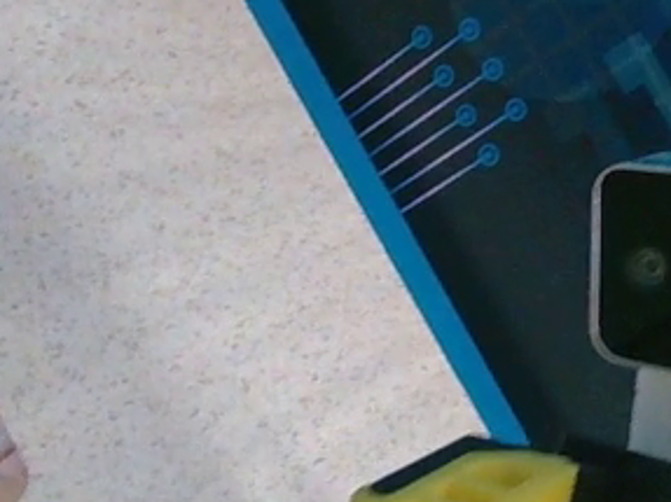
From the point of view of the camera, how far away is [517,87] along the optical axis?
69.7 cm

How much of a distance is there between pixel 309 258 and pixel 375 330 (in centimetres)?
7.1

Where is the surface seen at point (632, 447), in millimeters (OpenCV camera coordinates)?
(61, 41, 183)

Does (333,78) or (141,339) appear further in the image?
(333,78)

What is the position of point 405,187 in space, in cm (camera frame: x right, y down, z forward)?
(6.1, -5.3, 77.0)

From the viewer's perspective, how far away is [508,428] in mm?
737

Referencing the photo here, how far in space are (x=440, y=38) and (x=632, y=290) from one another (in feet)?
1.90

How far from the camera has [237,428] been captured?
0.53 m

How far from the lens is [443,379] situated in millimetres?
690

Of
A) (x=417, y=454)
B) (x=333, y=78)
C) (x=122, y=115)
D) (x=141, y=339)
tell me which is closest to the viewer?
(x=141, y=339)

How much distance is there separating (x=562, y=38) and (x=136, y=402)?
1.323ft

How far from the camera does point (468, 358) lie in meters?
0.74

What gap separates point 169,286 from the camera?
0.54 meters

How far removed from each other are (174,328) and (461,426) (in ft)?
0.83

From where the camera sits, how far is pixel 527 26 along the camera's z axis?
68.2 cm

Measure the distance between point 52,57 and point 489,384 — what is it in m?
0.41

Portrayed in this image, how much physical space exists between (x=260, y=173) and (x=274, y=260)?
0.07 m

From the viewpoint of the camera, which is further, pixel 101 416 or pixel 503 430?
pixel 503 430

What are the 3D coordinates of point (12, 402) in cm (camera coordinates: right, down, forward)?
(-14.6, 7.0, 44.4)

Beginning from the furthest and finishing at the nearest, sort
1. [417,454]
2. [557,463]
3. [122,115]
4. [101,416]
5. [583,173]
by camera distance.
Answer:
[583,173], [417,454], [122,115], [101,416], [557,463]

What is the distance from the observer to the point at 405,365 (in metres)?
0.67

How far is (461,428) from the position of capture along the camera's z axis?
678 millimetres

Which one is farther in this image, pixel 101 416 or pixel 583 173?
pixel 583 173
